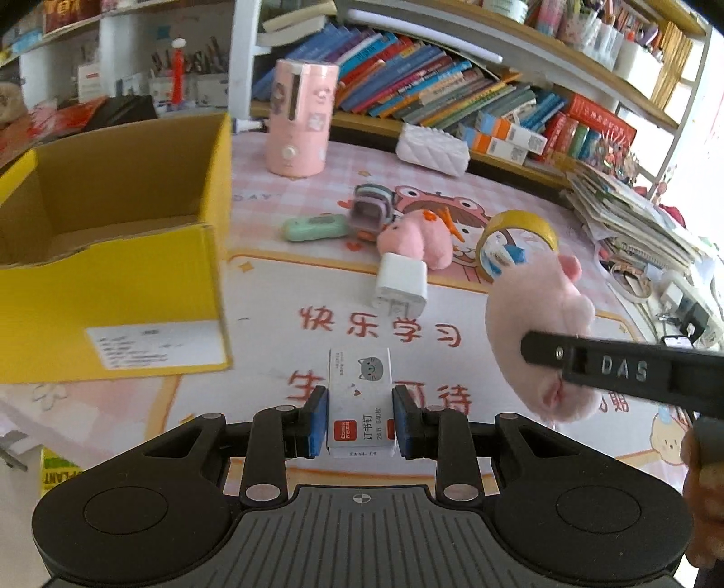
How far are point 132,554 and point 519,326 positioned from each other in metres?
0.209

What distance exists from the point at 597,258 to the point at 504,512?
567 mm

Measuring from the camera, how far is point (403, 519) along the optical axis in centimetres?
5.3

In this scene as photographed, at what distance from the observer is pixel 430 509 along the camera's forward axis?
0.181ft

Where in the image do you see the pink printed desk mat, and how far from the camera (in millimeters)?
[280,280], 293 millimeters

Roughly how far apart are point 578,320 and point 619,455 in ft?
0.581

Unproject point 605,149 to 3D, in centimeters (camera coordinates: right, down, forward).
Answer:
(53.7, -36.1, 54.0)

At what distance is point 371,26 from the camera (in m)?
0.474

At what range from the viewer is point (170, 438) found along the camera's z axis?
3.04 inches

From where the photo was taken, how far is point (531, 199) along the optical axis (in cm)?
58.6

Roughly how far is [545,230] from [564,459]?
30.3 cm

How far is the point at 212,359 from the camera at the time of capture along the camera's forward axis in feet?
0.678

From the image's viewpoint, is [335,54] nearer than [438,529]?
No

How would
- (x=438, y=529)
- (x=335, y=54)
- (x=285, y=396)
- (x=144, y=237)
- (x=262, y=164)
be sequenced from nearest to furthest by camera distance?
1. (x=438, y=529)
2. (x=144, y=237)
3. (x=285, y=396)
4. (x=262, y=164)
5. (x=335, y=54)

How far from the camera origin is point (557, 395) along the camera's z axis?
17.3 cm

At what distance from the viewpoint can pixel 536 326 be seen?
0.182m

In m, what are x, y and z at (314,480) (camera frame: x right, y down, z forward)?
(-0.030, 0.101, 0.183)

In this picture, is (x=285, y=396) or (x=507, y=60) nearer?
(x=285, y=396)
